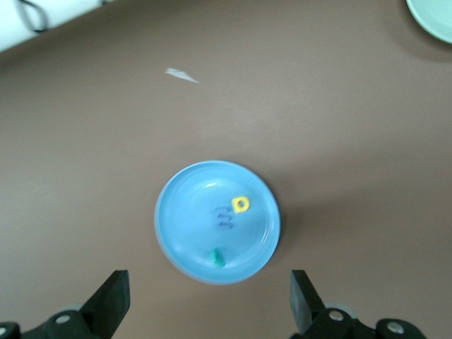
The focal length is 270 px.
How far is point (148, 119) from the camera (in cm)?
44.5
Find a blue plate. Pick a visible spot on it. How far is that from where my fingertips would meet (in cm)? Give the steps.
Where the fingertips would meet: at (211, 276), depth ≈ 16.4 cm
Blue plate: at (219, 224), depth ≈ 43.9 cm
Forward = object depth − fingertip depth = 43.9 − 16.4 = 27.5 cm
Right of the fingertips ≈ -0.4 cm
Down from the fingertips ≈ 2.0 cm
Straight-line distance = √(forward² + right² + down²) = √(27.5² + (-0.4)² + 2.0²) = 27.6 cm
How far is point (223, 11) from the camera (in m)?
0.407
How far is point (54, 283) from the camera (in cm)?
51.1
